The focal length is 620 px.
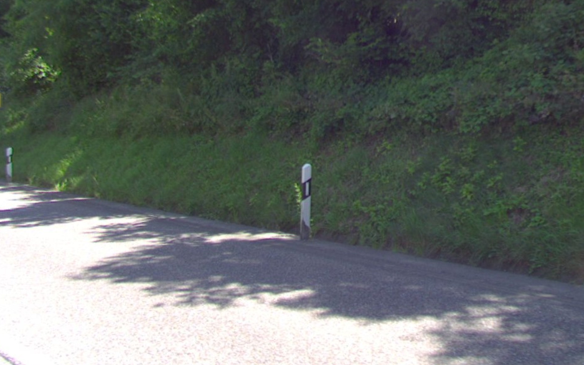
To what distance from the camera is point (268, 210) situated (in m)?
10.6

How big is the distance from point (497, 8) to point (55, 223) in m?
8.20

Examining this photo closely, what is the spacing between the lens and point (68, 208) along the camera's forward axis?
1286cm

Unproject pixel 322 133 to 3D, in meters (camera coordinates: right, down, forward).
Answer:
(0.59, -0.90, 11.74)

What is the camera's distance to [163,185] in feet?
44.7

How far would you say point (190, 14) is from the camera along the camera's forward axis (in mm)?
16487

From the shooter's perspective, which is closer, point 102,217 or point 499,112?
point 499,112

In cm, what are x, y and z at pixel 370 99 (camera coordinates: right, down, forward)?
(137, -139, 1070)

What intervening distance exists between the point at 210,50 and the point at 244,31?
170 centimetres

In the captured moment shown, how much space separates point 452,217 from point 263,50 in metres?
9.08

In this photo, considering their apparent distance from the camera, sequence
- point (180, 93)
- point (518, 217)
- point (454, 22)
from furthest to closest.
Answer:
point (180, 93) > point (454, 22) > point (518, 217)

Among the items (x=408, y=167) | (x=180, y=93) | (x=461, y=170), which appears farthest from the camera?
(x=180, y=93)

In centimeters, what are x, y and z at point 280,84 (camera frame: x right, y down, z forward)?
(-24, -221, 1442)

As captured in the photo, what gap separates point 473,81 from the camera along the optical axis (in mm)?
9550

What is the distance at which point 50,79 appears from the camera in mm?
29299

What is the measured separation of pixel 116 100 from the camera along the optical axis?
68.1ft

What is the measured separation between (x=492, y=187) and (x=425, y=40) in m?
4.33

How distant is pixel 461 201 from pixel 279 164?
4.61 m

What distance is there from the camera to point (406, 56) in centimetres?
1224

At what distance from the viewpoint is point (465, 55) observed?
33.8 ft

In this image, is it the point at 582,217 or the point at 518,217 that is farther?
the point at 518,217

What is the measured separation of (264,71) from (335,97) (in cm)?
403

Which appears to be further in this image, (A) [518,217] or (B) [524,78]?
(B) [524,78]
